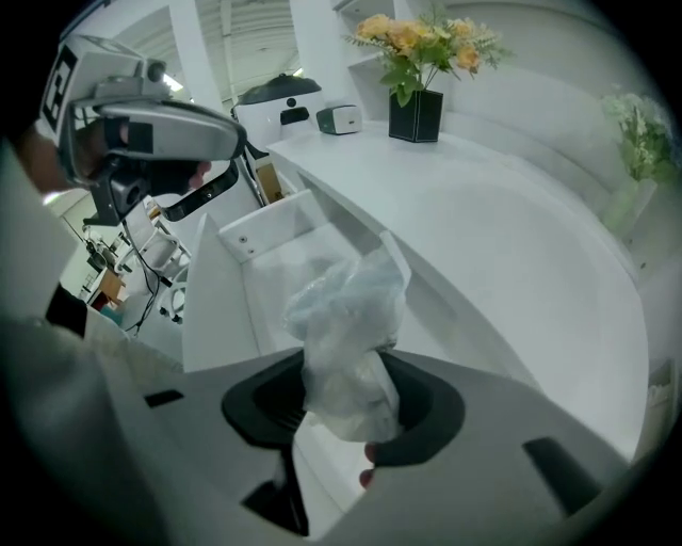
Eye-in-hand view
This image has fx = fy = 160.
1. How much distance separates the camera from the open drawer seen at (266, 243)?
I'd estimate 29.3 centimeters.
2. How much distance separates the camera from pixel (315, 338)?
I'd estimate 9.4 centimeters.
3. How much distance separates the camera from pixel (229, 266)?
I'd estimate 23.5 centimeters.
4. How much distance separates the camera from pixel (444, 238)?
I'd estimate 10.5 centimeters.
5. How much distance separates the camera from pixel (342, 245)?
I'd estimate 29.2 centimeters.
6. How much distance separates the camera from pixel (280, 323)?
I'd estimate 21.2 centimeters.
